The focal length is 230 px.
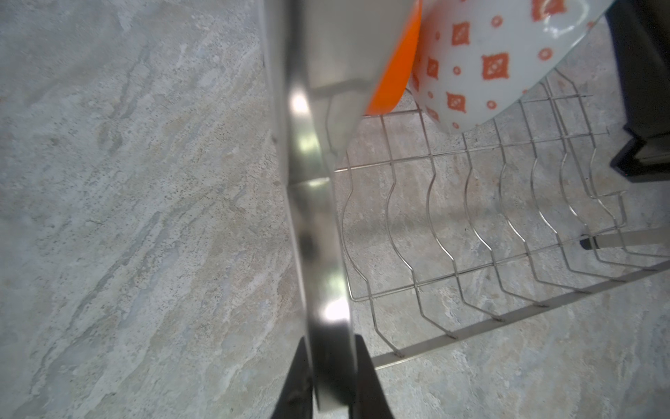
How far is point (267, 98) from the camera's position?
222 millimetres

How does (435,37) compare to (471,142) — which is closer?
(435,37)

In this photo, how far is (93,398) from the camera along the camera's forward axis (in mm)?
161

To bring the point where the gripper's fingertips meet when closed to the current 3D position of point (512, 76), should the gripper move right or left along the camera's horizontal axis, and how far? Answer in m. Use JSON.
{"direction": "right", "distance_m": 0.085}

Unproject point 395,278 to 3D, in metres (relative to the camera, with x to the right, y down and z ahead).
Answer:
(0.060, 0.054, 0.214)

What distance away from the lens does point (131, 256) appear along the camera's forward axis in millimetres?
180

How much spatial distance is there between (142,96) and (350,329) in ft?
0.82

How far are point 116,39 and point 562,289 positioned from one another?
1.583 feet

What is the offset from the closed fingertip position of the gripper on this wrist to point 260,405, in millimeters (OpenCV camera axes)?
(-52, 84, 84)

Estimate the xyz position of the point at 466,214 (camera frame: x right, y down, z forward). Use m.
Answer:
(0.139, 0.000, 0.238)

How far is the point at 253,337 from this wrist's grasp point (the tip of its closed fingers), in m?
0.12

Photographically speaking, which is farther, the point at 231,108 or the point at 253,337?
the point at 231,108

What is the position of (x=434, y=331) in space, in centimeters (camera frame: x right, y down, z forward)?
(9.5, 9.8, 21.2)

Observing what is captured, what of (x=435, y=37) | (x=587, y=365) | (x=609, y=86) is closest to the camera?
(x=435, y=37)

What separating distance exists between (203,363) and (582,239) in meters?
0.39

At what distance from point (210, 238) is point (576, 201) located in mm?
388

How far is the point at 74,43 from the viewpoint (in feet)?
0.66

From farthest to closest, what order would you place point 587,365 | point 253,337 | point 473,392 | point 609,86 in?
point 609,86 → point 587,365 → point 473,392 → point 253,337

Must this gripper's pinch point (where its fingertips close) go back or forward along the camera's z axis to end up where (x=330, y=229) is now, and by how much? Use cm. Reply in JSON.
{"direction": "back", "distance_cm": 3.1}

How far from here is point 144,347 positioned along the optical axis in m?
0.17

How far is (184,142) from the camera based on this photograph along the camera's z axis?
202 mm

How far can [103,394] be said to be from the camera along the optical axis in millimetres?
162

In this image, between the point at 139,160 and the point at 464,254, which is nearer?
the point at 139,160

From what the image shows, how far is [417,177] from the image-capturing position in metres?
0.24

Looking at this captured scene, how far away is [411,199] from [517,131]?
6.34 inches

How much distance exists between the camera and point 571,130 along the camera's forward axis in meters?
0.29
